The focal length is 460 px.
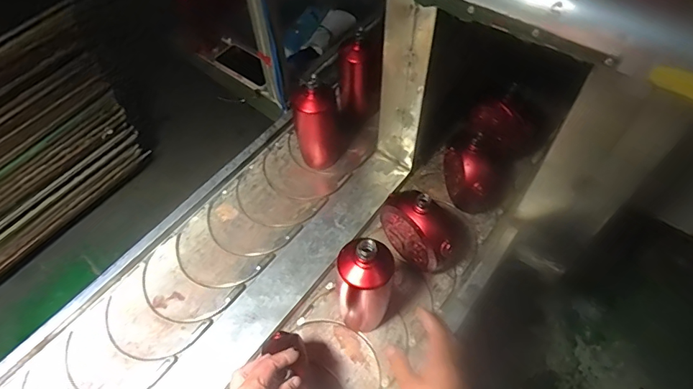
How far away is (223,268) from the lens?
0.831 m

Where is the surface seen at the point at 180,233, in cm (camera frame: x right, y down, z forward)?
(-30.6, 7.2, 85.6)

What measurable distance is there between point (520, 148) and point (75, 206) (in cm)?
141.9

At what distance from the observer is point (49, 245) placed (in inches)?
62.17

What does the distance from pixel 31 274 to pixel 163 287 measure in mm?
1071

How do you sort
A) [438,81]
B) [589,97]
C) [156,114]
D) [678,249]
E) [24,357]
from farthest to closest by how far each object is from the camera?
[156,114], [678,249], [438,81], [24,357], [589,97]

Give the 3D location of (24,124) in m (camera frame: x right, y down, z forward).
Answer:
(-0.912, -0.199, 1.315)

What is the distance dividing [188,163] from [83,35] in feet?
2.359

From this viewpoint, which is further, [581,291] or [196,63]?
[196,63]

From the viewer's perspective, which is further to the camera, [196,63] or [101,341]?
[196,63]

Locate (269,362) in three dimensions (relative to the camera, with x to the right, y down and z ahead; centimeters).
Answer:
(-9.0, 19.8, 54.6)

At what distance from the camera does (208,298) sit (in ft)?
2.590

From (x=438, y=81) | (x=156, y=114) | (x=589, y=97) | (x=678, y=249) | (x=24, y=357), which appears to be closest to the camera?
(x=589, y=97)

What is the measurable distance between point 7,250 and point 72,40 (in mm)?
659

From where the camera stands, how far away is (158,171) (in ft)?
6.033

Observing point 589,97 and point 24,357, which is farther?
point 24,357

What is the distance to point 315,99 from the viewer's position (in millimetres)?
821

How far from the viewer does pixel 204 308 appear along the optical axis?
30.67 inches

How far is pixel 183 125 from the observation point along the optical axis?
5.944 ft

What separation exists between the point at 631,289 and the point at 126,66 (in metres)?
1.706

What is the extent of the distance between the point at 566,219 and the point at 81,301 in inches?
31.67

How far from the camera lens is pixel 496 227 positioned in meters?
0.856

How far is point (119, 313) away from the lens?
2.539 feet
